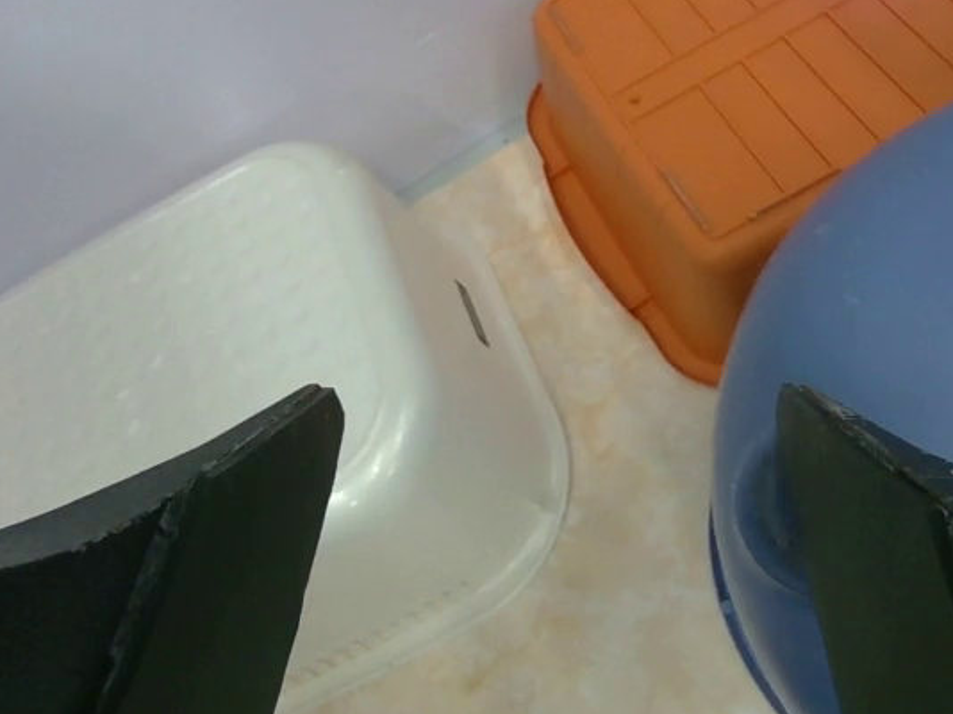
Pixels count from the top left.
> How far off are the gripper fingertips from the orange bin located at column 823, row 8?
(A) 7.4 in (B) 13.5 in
(B)
